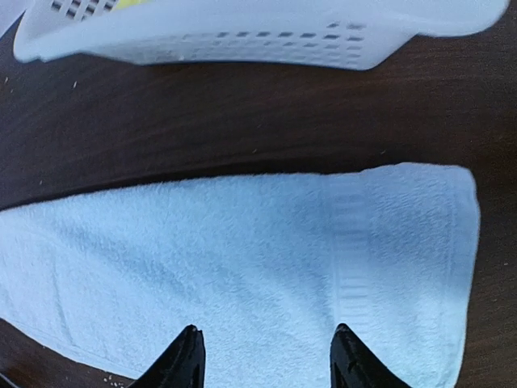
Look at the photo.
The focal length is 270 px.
Distance and direction, both horizontal and vertical, from the gripper's aim to the white perforated basket at pixel (347,34) (cm)? Use a full sentence. For the TCP to aim directly at the white perforated basket at pixel (347,34), the required in-plane correction is 3.3 centimetres to the right and 10.8 centimetres up.
Question for the scene: gripper goes 12 centimetres ahead in its facing direction — is the towel at pixel (264,260) still beyond it? nope
Tell me the along-axis distance from the gripper's tips to the white perforated basket at pixel (347,34). (Unit: cm) Use a full sentence. The axial distance from the jaws to the white perforated basket at pixel (347,34) is 5.2 centimetres.
Does the ray from the fingers go within 3 centimetres of the towel at pixel (264,260)? yep
